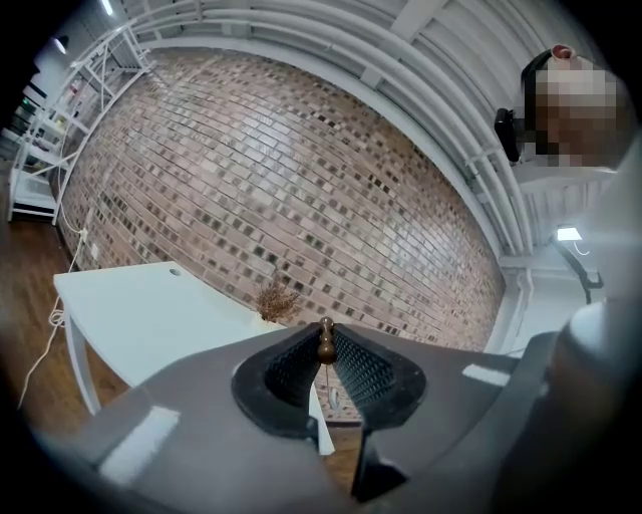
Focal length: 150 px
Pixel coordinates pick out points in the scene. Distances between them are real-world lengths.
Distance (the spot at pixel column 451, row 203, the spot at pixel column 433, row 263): 0.63 m.
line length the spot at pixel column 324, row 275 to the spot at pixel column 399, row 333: 0.73 m.
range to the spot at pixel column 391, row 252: 0.91 m.
